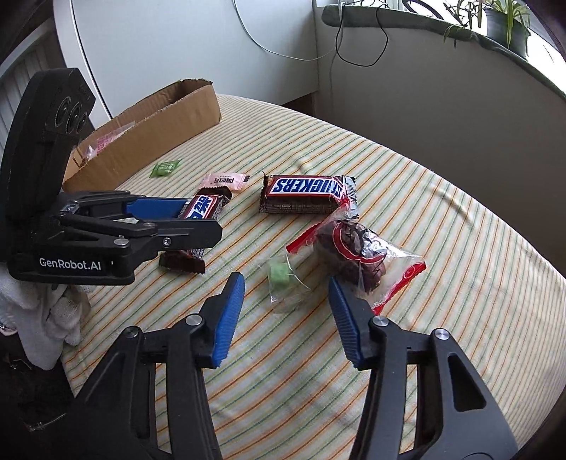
Q1. Please identify which of pixel (175,277) and pixel (233,347) is nearest the camera.
A1. pixel (233,347)

Q2. Estimate how far from the lens pixel (276,55) is.
A2. 474 mm

Q3. Which of these two is further from the camera: pixel (327,67), pixel (236,155)?
A3. pixel (327,67)

Q4. Please report how much more distance separates the camera from pixel (158,216) than from pixel (323,331).
A4. 45 mm

Q5. Estimate the distance that separates pixel (327,67) and pixel (323,331).
A5. 720 mm

